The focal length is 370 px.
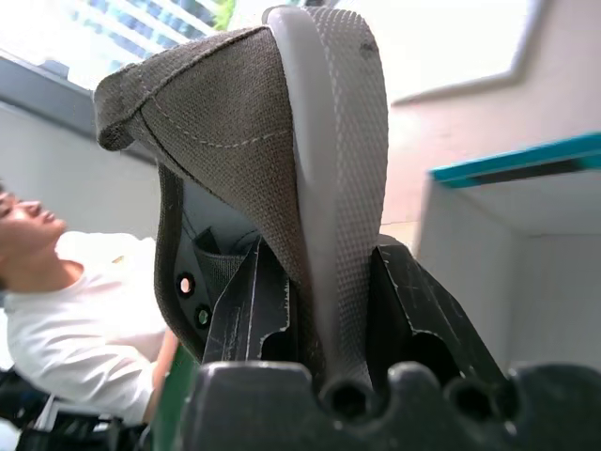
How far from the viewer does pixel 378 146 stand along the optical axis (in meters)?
0.07

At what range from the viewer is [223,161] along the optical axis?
0.247 ft

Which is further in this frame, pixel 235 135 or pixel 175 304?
pixel 175 304

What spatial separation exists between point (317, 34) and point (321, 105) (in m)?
0.01

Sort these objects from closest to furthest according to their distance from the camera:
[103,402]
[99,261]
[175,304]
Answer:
1. [175,304]
2. [103,402]
3. [99,261]

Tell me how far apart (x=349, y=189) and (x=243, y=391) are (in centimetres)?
3.9

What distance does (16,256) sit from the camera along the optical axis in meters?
0.80

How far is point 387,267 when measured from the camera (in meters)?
0.07

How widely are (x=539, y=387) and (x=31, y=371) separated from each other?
3.157ft

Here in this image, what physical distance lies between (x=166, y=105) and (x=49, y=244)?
0.92m

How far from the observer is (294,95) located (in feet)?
0.23

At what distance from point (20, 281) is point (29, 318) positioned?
84 millimetres

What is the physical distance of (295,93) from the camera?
0.07 m

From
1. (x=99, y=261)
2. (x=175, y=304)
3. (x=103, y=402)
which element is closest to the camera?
(x=175, y=304)

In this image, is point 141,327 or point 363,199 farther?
point 141,327

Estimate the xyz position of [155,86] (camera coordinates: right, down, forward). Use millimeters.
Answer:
(-31, -31, 82)

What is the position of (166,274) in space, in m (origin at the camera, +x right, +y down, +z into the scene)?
(-0.044, 0.017, 0.126)

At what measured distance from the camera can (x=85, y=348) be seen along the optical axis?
2.601 ft

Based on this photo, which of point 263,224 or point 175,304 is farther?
point 175,304

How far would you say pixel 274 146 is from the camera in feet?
0.23

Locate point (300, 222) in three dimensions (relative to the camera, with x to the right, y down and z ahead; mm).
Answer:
(1, 0, 70)

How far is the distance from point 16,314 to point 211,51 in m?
0.94

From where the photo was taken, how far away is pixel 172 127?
0.08 metres
